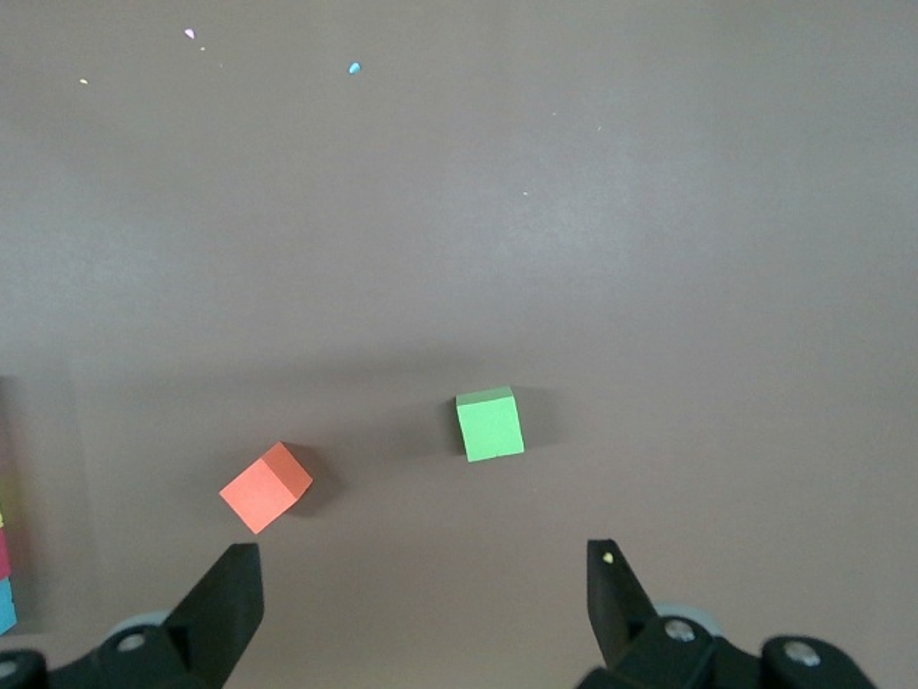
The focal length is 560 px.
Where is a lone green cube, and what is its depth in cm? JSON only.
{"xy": [489, 425], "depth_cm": 56.3}
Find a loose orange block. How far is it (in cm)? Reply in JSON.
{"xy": [266, 487], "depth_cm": 57.5}
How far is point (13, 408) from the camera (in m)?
0.631
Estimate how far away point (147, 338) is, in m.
0.618
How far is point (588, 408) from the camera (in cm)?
61.8
